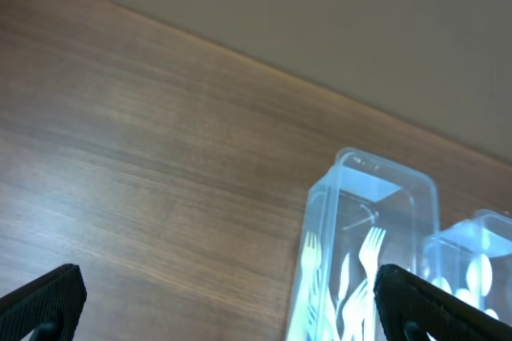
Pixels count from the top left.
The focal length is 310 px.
Along the direction of approach, how far does the white fork at (373, 242) lie ahead of the tips? In centimeters, please. No need to be exact.
27

Lateral shift needed to align the end effector with the white fork at (373, 242)? In centimeters, please. No need to be exact. Use signs: + is right.
+20

